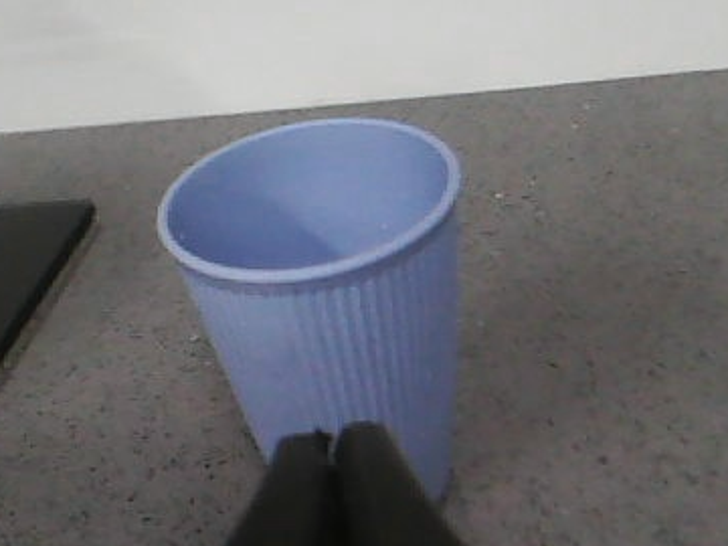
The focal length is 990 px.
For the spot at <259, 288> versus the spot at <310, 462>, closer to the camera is the spot at <310, 462>.
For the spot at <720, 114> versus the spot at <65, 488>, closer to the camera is the spot at <65, 488>.
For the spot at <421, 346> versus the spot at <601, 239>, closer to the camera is the spot at <421, 346>.
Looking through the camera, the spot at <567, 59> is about 539mm away.
